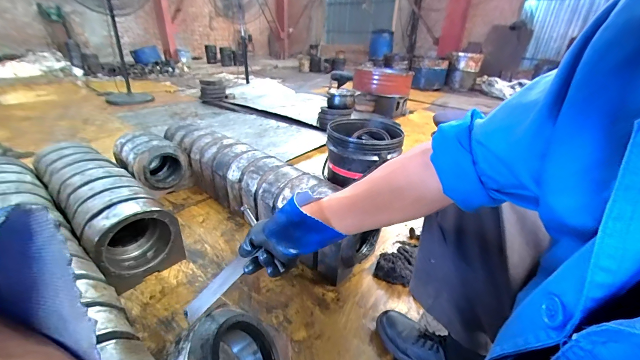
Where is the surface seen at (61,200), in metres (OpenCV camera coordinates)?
(-0.848, 0.067, 0.916)

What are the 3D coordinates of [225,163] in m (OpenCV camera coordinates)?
(-0.397, -0.071, 1.178)

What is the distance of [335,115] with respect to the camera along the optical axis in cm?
231.5

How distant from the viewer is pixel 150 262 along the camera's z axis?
34.51 inches

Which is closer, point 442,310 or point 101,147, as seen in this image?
point 442,310

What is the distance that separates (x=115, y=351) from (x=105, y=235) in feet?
1.261

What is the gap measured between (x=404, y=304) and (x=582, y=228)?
0.685 meters

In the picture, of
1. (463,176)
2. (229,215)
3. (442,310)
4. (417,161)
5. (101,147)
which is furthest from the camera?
(101,147)

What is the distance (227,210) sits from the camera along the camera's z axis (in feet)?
3.986

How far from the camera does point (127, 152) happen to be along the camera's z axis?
4.123ft

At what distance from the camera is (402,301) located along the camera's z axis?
840 millimetres

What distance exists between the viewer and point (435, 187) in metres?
0.374

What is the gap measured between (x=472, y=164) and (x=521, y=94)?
0.285ft

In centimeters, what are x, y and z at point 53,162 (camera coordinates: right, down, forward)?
(-104.6, -6.8, 109.8)

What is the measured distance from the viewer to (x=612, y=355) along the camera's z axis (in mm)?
135

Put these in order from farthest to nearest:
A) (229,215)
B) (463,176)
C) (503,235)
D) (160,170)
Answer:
(160,170), (229,215), (503,235), (463,176)

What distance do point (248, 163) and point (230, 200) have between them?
0.192 meters

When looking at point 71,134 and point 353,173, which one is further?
point 71,134

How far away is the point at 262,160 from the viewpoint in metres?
1.110

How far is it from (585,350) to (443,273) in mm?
491

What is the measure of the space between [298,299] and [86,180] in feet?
2.655

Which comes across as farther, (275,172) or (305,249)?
(275,172)

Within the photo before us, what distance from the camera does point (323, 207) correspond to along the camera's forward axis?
0.432 meters
